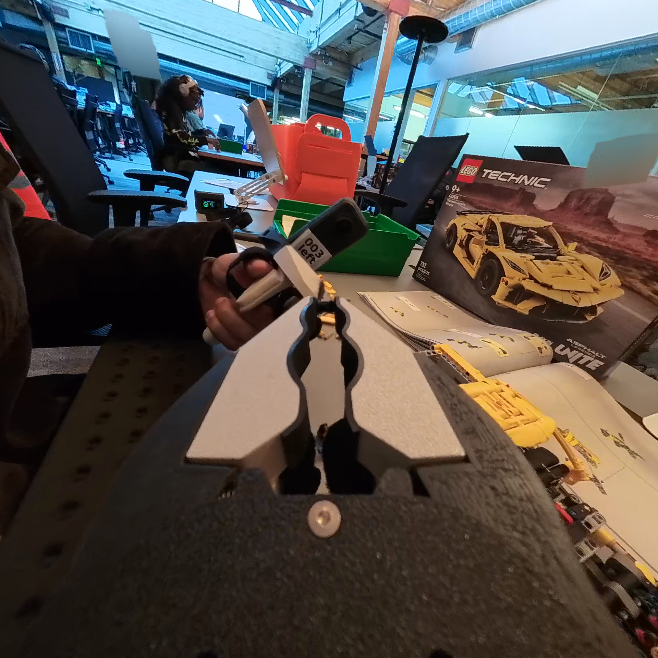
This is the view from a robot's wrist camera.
Question: Please determine how far apart point (77, 624) and the green bin at pixel (374, 245) are.
a) 0.603 meters b) 1.887 meters c) 1.067 meters d) 0.341 meters
Answer: a

Question: Compute the norm of the vector from point (469, 258) to point (237, 23).
a) 7.129 meters b) 12.420 meters c) 4.092 meters d) 2.348 meters
Answer: a

Question: Is the green bin at pixel (374, 245) at less than 0.3 meters from the camera?
a) Yes b) No
Answer: b

Question: Tell me the distance from the camera to point (520, 133).
a) 2.321 meters b) 3.900 meters
Answer: b

Question: Estimate how far from the lens point (77, 624) is.
a) 0.039 meters b) 0.061 meters
Answer: a

Question: Using depth, how far is point (520, 133) from point (92, 163)?
a) 3.405 meters b) 2.284 meters c) 5.075 meters
Answer: c

Question: What's the distance from my viewpoint to point (469, 258)?
a) 0.544 meters b) 0.261 meters c) 0.126 meters
Answer: a

